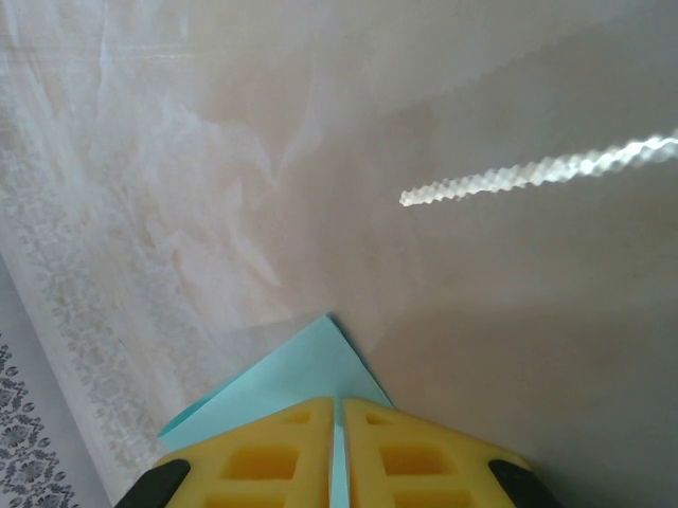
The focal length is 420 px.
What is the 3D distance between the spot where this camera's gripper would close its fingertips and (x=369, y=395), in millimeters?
11

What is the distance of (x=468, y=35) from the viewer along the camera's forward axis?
5.1 cm

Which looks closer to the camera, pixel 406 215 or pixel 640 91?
pixel 640 91

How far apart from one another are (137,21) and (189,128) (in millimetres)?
31

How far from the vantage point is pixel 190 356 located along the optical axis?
156 millimetres

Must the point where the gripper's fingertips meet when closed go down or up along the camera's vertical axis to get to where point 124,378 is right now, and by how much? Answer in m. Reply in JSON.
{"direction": "down", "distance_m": 0.038}

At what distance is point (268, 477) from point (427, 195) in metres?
0.054

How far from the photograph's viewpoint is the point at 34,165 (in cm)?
23.9

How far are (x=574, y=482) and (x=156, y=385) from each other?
0.633ft

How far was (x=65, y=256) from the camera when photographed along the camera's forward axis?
26.0 centimetres

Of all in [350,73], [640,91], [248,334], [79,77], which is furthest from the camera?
[79,77]

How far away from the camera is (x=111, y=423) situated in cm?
34.9

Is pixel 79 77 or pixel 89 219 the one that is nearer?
pixel 79 77

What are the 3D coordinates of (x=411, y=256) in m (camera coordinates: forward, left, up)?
(0.068, -0.012, 0.000)

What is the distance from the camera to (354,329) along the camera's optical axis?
0.084 metres

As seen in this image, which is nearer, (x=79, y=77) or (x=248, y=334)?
(x=248, y=334)

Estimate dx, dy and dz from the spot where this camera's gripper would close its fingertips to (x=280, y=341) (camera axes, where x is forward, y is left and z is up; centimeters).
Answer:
(1.3, 1.6, 1.4)

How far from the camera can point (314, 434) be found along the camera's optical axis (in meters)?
0.071

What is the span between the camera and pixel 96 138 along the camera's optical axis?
0.152 meters

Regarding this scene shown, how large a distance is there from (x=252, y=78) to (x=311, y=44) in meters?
0.018

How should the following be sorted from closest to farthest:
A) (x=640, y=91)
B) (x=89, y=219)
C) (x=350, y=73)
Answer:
(x=640, y=91)
(x=350, y=73)
(x=89, y=219)

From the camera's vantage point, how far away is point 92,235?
19.8 cm

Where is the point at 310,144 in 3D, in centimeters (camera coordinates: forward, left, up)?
(7.6, 0.5, 2.1)

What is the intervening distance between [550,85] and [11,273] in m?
0.659

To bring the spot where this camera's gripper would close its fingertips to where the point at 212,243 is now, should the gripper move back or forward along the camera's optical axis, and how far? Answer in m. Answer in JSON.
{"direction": "forward", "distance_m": 0.021}

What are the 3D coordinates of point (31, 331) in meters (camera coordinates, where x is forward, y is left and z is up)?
(0.596, 0.446, -0.106)

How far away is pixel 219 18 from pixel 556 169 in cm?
7.0
